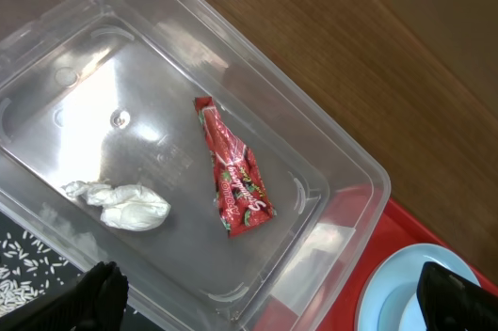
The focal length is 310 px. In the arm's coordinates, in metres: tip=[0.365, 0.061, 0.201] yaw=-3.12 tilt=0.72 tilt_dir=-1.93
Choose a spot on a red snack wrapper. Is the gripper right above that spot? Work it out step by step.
Red snack wrapper: pixel (246, 207)
Where the gripper would land: (202, 248)
Gap right in the image ≈ 0.039 m
Gap up in the image ≈ 0.038 m
Image right, in the arm's axes = (cos(yaw), sin(yaw)) = (cos(-3.12), sin(-3.12)) = (-1.000, -0.022)
Image up, in the arm's axes = (-sin(yaw), cos(yaw)) = (0.022, -1.000)
Move = gap right × image right + gap up × image up = 0.039 × (-1.000, -0.022) + 0.038 × (0.022, -1.000) = (-0.038, -0.039) m
Goal = tip + move = (0.365, 0.061) + (-0.038, -0.039) = (0.327, 0.022) m
Length of the move = √((-0.038)² + (-0.039)²) = 0.054 m
Lined up (within 0.02 m)? 0.054 ≥ 0.02, so no
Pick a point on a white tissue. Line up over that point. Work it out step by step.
White tissue: pixel (135, 208)
Where the gripper would land: (202, 248)
Gap right in the image ≈ -0.058 m
Gap up in the image ≈ 0.032 m
Image right, in the arm's axes = (cos(yaw), sin(yaw)) = (cos(-3.12), sin(-3.12)) = (-1.000, -0.022)
Image up, in the arm's axes = (-sin(yaw), cos(yaw)) = (0.022, -1.000)
Move = gap right × image right + gap up × image up = -0.058 × (-1.000, -0.022) + 0.032 × (0.022, -1.000) = (0.059, -0.031) m
Goal = tip + move = (0.365, 0.061) + (0.059, -0.031) = (0.424, 0.030) m
Length of the move = √(0.059² + (-0.031)²) = 0.067 m
Already lined up (within 0.02 m)? 0.067 ≥ 0.02, so no
